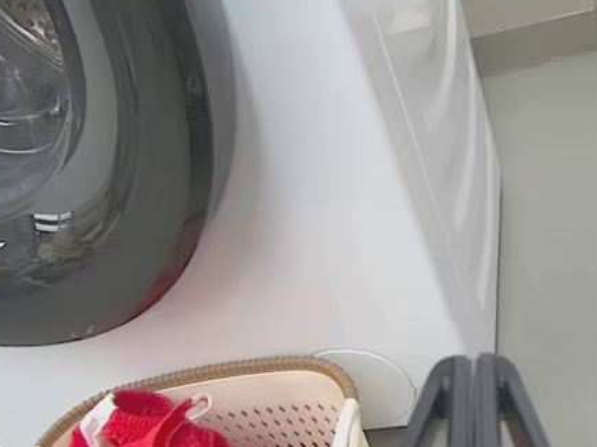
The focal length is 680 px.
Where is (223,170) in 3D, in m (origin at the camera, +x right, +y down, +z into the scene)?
(-0.048, -0.034, 0.486)

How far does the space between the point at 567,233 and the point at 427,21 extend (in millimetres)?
357

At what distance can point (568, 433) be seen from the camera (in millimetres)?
589

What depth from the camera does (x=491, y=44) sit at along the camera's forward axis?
124.8 cm

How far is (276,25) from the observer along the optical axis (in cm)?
43.4

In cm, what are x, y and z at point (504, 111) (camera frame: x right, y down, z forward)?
(35.2, -19.6, 116.7)

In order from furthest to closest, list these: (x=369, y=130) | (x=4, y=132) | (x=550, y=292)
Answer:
(x=550, y=292) > (x=4, y=132) > (x=369, y=130)

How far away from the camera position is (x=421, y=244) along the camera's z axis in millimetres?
505

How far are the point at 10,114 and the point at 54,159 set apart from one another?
0.061m

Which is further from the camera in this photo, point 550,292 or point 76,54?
point 550,292

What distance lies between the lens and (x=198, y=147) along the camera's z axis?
45.2 centimetres

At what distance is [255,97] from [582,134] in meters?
0.711

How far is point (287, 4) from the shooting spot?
1.395 feet

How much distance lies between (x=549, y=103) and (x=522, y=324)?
54.0 centimetres

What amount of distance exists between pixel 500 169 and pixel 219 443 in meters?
0.577

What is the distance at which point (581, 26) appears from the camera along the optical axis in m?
1.186

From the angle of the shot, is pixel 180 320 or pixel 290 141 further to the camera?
pixel 180 320

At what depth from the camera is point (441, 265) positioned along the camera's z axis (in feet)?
1.744

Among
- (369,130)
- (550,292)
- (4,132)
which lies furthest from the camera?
(550,292)

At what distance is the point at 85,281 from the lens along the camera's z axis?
0.557 meters

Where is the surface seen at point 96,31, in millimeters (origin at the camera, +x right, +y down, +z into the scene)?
(-112, -108, 444)

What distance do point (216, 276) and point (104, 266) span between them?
81 mm
